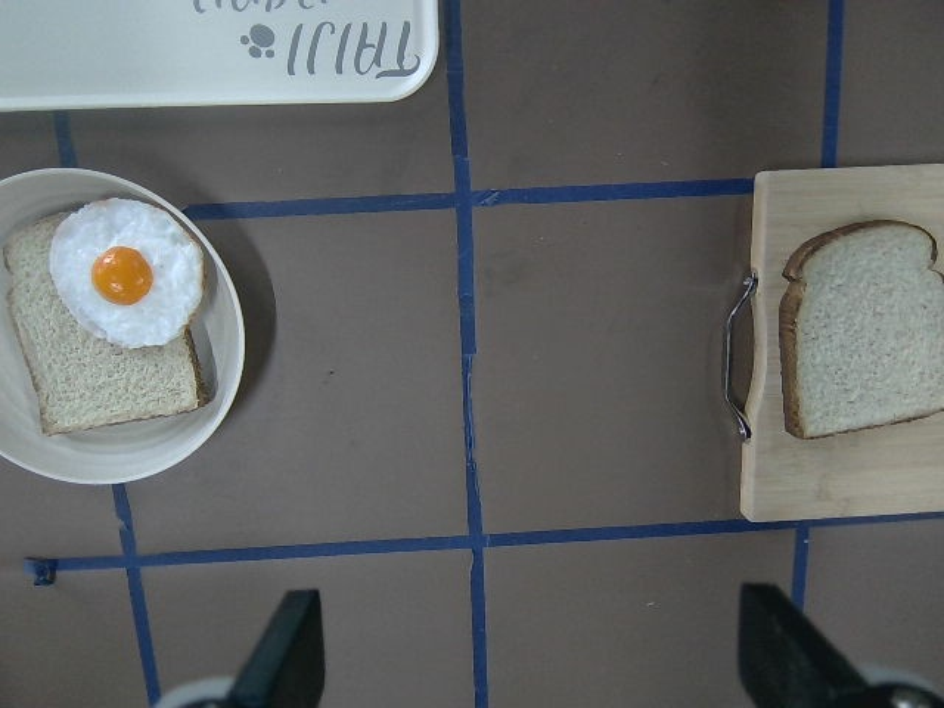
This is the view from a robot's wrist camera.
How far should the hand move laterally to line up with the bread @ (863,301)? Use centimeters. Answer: Right by 24 cm.
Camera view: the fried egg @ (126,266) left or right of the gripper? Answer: Left.
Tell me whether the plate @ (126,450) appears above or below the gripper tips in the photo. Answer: Above.
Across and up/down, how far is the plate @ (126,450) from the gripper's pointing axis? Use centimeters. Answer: Left by 24 cm / down by 4 cm.
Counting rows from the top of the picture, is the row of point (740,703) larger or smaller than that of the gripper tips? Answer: Larger.
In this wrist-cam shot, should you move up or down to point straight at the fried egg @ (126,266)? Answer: Up.
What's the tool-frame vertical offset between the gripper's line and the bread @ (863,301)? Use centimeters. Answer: Up by 6 cm.
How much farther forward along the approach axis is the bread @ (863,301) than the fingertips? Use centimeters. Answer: 29 cm.
